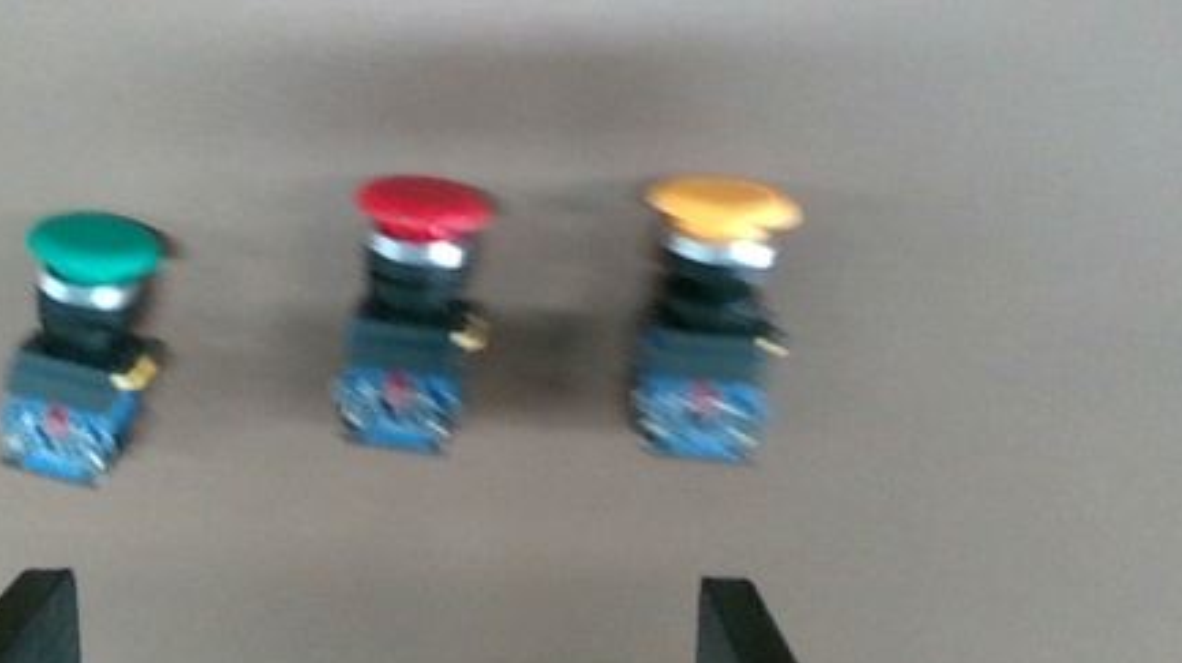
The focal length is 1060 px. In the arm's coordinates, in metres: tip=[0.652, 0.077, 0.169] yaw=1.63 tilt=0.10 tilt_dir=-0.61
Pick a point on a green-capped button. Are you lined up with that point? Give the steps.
Green-capped button: pixel (94, 249)
Where the gripper would land: (458, 322)
Error right in the image ≈ -0.107 m
Error up in the image ≈ 0.023 m
Image right, in the arm's axes = (cos(yaw), sin(yaw)) = (cos(1.63), sin(1.63)) = (-0.059, 0.998)
Image up, in the arm's axes = (-sin(yaw), cos(yaw)) = (-0.998, -0.059)
Move = error right × image right + error up × image up = -0.107 × (-0.059, 0.998) + 0.023 × (-0.998, -0.059) = (-0.017, -0.108) m
Target = tip + move = (0.652, 0.077) + (-0.017, -0.108) = (0.635, -0.031) m
Distance to move = √((-0.017)² + (-0.108)²) = 0.109 m
Lined up (within 0.02 m)? 0.109 ≥ 0.02, so no
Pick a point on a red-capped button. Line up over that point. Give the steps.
Red-capped button: pixel (416, 208)
Where the gripper would land: (458, 322)
Error right in the image ≈ -0.012 m
Error up in the image ≈ 0.036 m
Image right, in the arm's axes = (cos(yaw), sin(yaw)) = (cos(1.63), sin(1.63)) = (-0.059, 0.998)
Image up, in the arm's axes = (-sin(yaw), cos(yaw)) = (-0.998, -0.059)
Move = error right × image right + error up × image up = -0.012 × (-0.059, 0.998) + 0.036 × (-0.998, -0.059) = (-0.035, -0.014) m
Target = tip + move = (0.652, 0.077) + (-0.035, -0.014) = (0.617, 0.063) m
Distance to move = √((-0.035)² + (-0.014)²) = 0.038 m
Lined up before moving (within 0.02 m)? 0.038 ≥ 0.02, so no
